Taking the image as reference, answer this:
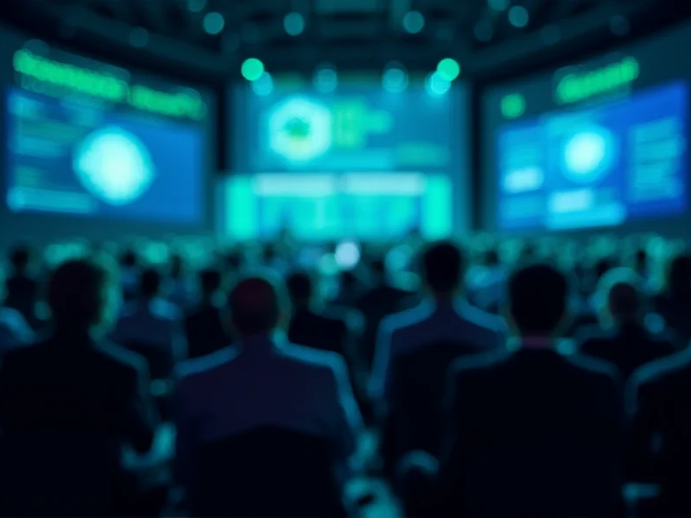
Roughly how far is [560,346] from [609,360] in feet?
0.77

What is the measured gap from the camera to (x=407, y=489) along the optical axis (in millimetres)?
2289

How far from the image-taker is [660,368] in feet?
7.59

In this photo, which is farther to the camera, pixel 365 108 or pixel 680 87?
pixel 365 108

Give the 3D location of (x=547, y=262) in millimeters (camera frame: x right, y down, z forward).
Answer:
(568, 11, 2175)

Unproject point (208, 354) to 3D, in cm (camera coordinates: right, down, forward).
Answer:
(-71, 50, 405)

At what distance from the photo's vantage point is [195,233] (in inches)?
636

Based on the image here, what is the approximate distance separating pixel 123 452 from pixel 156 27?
1449cm

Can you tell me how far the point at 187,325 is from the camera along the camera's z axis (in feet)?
13.6

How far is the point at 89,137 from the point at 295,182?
458 centimetres

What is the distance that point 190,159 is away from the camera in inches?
621

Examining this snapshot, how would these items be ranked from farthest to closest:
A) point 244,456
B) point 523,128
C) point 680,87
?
point 523,128 → point 680,87 → point 244,456

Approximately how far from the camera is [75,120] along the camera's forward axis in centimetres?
1290

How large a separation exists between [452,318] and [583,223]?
10974 millimetres

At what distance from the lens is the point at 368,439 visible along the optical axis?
4.93 meters

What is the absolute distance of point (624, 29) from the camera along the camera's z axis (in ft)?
42.3

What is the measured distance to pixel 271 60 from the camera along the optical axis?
1674 cm

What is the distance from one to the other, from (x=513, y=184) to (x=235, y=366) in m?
13.9

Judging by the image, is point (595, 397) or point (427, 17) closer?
point (595, 397)

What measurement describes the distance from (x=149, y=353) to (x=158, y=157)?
1119cm

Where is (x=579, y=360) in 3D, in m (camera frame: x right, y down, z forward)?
(0.60, 0.26, 2.00)

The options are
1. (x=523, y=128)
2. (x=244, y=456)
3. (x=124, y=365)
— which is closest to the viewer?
(x=244, y=456)

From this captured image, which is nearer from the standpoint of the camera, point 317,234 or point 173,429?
point 173,429
